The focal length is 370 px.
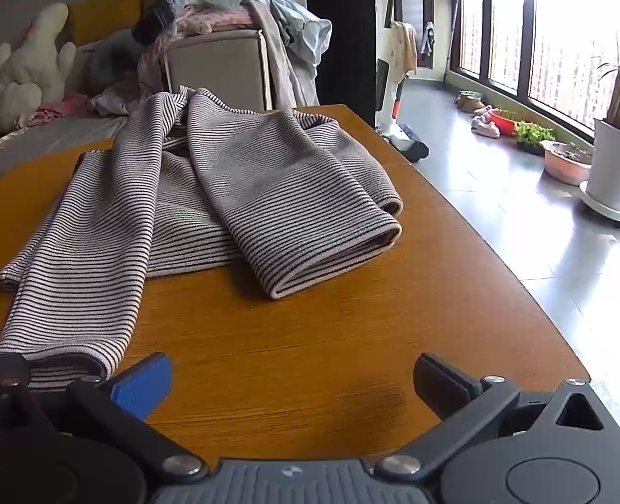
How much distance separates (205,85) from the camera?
0.809m

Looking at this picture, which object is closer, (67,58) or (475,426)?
(475,426)

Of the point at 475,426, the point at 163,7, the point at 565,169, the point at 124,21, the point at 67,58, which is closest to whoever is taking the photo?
the point at 475,426

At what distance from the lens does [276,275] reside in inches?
7.93

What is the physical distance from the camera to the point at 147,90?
873mm

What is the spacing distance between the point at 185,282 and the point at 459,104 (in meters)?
3.141

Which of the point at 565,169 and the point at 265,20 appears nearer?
the point at 265,20

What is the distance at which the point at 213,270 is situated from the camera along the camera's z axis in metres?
0.230

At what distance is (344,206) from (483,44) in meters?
3.548

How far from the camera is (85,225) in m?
0.263

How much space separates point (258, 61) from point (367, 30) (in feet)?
2.172

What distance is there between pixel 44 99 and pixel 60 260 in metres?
1.457

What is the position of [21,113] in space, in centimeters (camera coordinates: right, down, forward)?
(-120.2, -60.7, 113.5)

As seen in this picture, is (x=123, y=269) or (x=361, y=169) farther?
(x=361, y=169)

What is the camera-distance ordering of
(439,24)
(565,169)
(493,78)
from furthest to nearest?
(439,24) > (493,78) > (565,169)

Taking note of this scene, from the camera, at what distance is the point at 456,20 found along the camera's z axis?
10.233 ft

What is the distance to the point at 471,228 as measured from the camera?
0.262m

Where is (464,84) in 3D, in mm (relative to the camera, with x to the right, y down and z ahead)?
(1500, -1613, 3104)

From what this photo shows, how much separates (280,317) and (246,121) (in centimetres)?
28.9

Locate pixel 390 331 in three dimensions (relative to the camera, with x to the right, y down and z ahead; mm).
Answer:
(42, 41, 185)

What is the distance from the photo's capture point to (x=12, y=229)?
0.987 feet

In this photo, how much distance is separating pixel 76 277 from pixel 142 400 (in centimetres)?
15.0

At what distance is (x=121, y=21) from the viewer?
1.244 m
